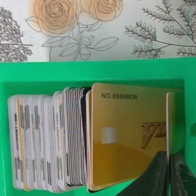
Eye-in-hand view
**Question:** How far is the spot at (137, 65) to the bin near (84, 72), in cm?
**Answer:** 2.8 cm.

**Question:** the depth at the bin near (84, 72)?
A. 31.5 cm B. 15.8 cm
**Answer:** B

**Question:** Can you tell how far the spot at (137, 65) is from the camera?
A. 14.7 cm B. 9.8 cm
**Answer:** A

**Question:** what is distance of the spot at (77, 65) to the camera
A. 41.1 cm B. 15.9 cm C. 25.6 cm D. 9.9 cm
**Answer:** B

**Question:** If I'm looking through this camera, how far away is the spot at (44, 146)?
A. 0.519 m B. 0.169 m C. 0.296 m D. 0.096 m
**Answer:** B

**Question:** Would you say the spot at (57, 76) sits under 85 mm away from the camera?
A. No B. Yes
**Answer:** A

